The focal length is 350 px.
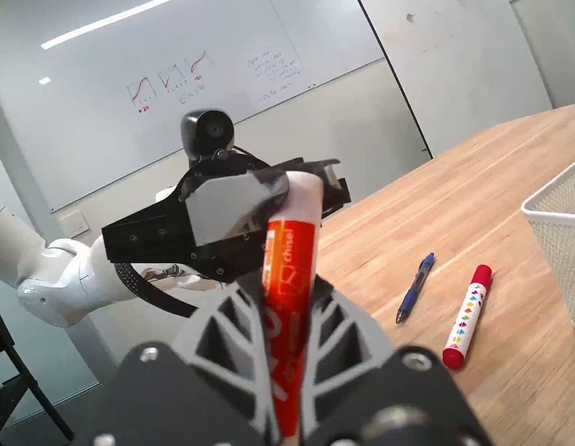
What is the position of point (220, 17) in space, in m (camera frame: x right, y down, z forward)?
(-0.399, -1.222, 1.904)

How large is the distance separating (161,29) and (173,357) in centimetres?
220.1

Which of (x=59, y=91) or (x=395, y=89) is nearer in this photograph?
(x=59, y=91)

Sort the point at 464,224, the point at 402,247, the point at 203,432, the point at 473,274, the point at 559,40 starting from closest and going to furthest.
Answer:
1. the point at 203,432
2. the point at 473,274
3. the point at 464,224
4. the point at 402,247
5. the point at 559,40

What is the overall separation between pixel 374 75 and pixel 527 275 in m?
2.165

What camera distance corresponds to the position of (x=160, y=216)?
7.64 inches

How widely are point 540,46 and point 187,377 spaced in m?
3.152

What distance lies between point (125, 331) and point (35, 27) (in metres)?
1.837

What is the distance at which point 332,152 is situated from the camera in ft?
7.165

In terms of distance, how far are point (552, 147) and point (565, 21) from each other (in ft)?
7.500

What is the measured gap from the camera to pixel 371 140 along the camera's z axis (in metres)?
2.239

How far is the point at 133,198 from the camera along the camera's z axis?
1.910m

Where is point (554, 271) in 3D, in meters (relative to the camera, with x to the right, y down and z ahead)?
(0.193, 0.037, 0.231)

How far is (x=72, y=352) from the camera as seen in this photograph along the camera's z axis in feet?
5.990

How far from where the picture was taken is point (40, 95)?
5.548 feet

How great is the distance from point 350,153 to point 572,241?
2080mm

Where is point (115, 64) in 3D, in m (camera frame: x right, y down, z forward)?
(-0.971, -0.881, 1.781)

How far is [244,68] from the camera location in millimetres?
1980

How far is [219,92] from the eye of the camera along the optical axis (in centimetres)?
195.9

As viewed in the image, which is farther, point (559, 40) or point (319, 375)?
point (559, 40)

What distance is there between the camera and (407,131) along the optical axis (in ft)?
7.535

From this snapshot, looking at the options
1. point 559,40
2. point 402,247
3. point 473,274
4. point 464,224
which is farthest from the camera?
point 559,40
